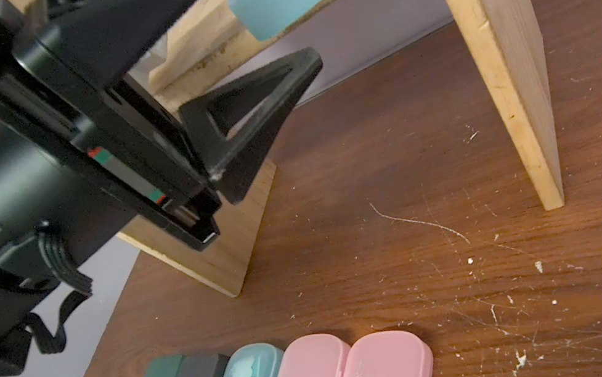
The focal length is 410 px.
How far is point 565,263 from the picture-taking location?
0.26 meters

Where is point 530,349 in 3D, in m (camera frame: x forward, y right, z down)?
(0.243, 0.155, 0.100)

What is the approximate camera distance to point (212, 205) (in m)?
0.23

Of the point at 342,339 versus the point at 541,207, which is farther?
the point at 342,339

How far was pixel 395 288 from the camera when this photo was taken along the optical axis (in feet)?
1.19

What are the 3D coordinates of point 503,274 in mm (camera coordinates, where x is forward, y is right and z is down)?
(289, 156, 61)

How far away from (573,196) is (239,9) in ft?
0.83

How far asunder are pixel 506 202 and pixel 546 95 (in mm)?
91

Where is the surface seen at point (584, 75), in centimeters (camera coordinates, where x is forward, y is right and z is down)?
(34.0, 25.0, -9.5)

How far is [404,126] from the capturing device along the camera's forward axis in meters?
0.49

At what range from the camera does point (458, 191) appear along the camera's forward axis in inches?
14.60

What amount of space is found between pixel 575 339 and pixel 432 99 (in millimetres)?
316

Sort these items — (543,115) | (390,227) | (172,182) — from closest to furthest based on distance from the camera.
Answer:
(172,182), (543,115), (390,227)

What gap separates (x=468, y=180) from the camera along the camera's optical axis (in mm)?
369

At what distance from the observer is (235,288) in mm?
541

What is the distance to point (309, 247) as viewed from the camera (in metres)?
0.49

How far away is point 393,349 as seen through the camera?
305 mm

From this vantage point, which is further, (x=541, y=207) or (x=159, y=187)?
(x=541, y=207)

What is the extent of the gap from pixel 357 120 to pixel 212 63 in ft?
1.12

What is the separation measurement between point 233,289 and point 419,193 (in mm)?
268

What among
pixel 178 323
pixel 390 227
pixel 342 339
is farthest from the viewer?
pixel 178 323

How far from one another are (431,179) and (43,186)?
0.31 meters

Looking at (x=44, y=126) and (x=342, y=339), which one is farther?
(x=342, y=339)
